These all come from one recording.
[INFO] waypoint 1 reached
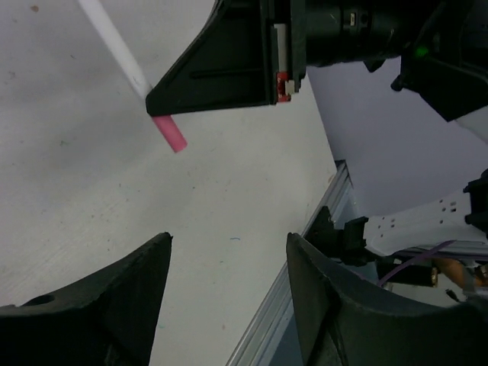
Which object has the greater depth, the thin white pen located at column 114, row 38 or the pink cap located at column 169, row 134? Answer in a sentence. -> Of the thin white pen located at column 114, row 38 and the pink cap located at column 169, row 134, the more remote from the camera is the pink cap.
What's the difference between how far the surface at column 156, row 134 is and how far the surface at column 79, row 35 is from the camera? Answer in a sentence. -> Measured from the camera, the surface at column 156, row 134 sits behind the surface at column 79, row 35 by 6.7 cm.
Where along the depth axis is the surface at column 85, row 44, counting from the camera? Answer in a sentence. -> The distance between the lens and the surface at column 85, row 44 is 30.7 cm.
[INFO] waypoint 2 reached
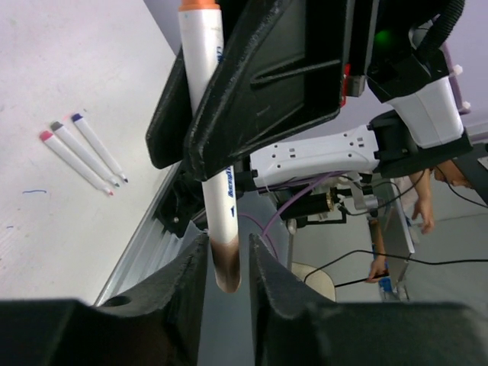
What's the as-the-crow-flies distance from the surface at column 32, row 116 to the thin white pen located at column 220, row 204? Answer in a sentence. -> From the surface at column 32, row 116 to the thin white pen located at column 220, row 204 it is 32.9 cm.
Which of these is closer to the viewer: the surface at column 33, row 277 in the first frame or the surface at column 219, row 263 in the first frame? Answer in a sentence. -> Comparing how far the surface at column 33, row 277 in the first frame and the surface at column 219, row 263 in the first frame are from the camera, the nearer is the surface at column 33, row 277 in the first frame.
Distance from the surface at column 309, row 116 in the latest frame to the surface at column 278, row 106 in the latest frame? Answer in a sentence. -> The Euclidean distance from the surface at column 278, row 106 in the latest frame to the surface at column 309, row 116 in the latest frame measures 1.7 cm.
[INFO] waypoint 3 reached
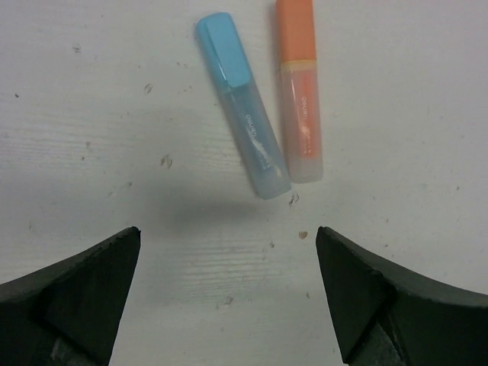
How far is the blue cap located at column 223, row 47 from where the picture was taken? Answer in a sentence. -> Judging by eye, the blue cap located at column 223, row 47 is 17.3 cm from the camera.
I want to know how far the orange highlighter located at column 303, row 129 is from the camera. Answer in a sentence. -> From the viewpoint of this photo, the orange highlighter located at column 303, row 129 is 19.1 cm away.
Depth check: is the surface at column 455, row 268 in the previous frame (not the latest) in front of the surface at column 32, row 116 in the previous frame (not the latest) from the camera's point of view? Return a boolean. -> False
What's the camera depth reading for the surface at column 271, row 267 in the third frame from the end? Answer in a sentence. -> The camera is separated from the surface at column 271, row 267 in the third frame from the end by 54.7 cm.
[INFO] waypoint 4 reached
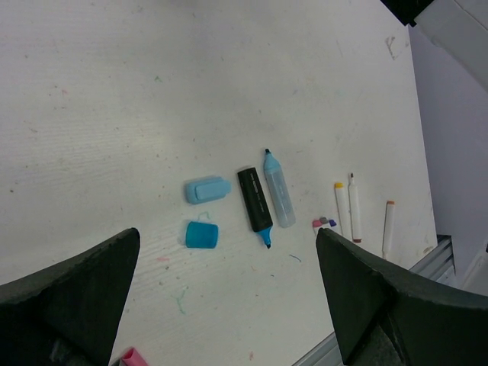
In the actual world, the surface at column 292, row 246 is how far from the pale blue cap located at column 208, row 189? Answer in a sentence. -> The segment joining the surface at column 292, row 246 and the pale blue cap located at column 208, row 189 has a length of 15.8 cm.
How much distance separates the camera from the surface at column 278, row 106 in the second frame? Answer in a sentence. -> Judging by eye, the surface at column 278, row 106 in the second frame is 12.4 cm from the camera.
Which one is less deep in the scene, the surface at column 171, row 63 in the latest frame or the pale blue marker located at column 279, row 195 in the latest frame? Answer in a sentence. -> Between the pale blue marker located at column 279, row 195 in the latest frame and the surface at column 171, row 63 in the latest frame, the nearer to the camera turns out to be the surface at column 171, row 63 in the latest frame.
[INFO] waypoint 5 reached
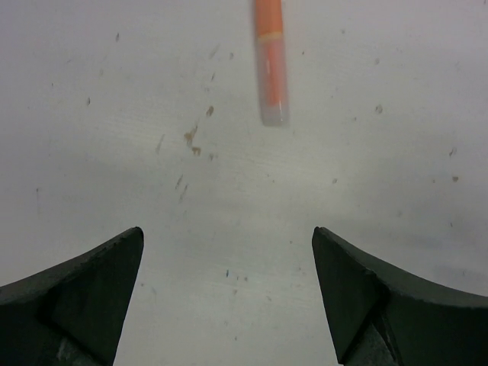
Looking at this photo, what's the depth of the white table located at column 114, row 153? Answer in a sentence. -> The range from the camera to the white table located at column 114, row 153 is 26.3 cm.
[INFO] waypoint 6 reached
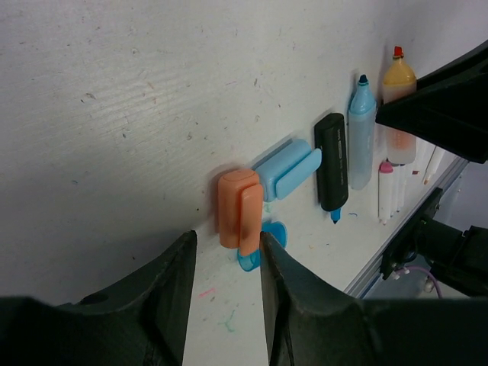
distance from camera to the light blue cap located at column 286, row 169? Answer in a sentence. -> Seen from the camera, the light blue cap located at column 286, row 169 lies at a depth of 16.9 cm.
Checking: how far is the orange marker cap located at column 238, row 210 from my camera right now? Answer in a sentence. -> The orange marker cap located at column 238, row 210 lies at roughly 15.2 cm from the camera.
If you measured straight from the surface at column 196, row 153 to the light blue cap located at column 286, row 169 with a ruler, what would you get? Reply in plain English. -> Straight-line distance, the surface at column 196, row 153 to the light blue cap located at column 286, row 169: 5.5 cm.
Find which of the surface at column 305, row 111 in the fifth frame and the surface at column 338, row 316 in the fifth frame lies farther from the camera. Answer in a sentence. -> In terms of distance to the camera, between the surface at column 305, row 111 in the fifth frame and the surface at column 338, row 316 in the fifth frame the larger belongs to the surface at column 305, row 111 in the fifth frame.
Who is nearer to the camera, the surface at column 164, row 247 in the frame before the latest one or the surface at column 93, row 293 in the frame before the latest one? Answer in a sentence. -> Of the surface at column 164, row 247 in the frame before the latest one and the surface at column 93, row 293 in the frame before the latest one, the one in front from the camera's view is the surface at column 93, row 293 in the frame before the latest one.
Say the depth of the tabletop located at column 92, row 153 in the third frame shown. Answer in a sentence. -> The camera sees the tabletop located at column 92, row 153 in the third frame shown at a depth of 17.8 cm.
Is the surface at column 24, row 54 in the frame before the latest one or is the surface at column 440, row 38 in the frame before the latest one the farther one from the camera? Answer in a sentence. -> From the camera's viewpoint, the farther of the surface at column 24, row 54 in the frame before the latest one and the surface at column 440, row 38 in the frame before the latest one is the surface at column 440, row 38 in the frame before the latest one.
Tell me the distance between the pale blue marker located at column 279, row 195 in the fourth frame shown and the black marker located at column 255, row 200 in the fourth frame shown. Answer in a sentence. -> The segment joining the pale blue marker located at column 279, row 195 in the fourth frame shown and the black marker located at column 255, row 200 in the fourth frame shown has a length of 3.8 cm.
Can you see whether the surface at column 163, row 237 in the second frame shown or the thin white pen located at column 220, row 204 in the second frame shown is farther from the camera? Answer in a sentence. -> Looking at the surface at column 163, row 237 in the second frame shown and the thin white pen located at column 220, row 204 in the second frame shown, the one further back is the surface at column 163, row 237 in the second frame shown.
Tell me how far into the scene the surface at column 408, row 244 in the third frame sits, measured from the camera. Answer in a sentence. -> Seen from the camera, the surface at column 408, row 244 in the third frame lies at a depth of 23.6 cm.
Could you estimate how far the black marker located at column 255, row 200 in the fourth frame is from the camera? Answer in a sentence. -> In camera coordinates, the black marker located at column 255, row 200 in the fourth frame has a depth of 34.7 cm.
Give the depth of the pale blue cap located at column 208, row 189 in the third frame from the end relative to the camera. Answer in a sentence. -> From where the picture was taken, the pale blue cap located at column 208, row 189 in the third frame from the end is about 30.7 cm away.
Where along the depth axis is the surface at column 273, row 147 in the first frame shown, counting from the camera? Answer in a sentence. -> The camera's distance to the surface at column 273, row 147 in the first frame shown comes out to 57.7 cm.
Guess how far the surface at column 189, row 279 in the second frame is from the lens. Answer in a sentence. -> The distance from the camera to the surface at column 189, row 279 in the second frame is 9.2 cm.
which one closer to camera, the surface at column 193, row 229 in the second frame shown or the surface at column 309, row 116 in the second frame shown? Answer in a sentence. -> Between the surface at column 193, row 229 in the second frame shown and the surface at column 309, row 116 in the second frame shown, the one that comes first in depth is the surface at column 309, row 116 in the second frame shown.
